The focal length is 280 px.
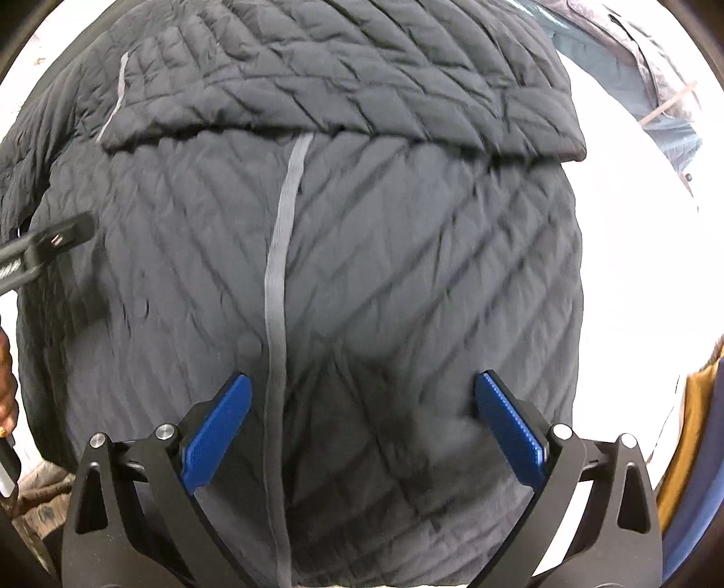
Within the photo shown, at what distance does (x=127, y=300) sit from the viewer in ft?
0.538

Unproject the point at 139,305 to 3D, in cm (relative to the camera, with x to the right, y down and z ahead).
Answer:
(-17.1, 0.9, 16.4)

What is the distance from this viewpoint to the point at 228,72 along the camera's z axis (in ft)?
0.568

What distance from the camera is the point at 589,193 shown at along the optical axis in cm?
14.6

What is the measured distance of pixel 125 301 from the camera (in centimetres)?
16.4

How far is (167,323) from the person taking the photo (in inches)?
6.44

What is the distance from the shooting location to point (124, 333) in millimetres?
157

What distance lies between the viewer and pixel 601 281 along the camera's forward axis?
0.138 metres

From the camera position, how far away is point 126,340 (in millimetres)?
156

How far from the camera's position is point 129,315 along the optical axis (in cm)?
16.2
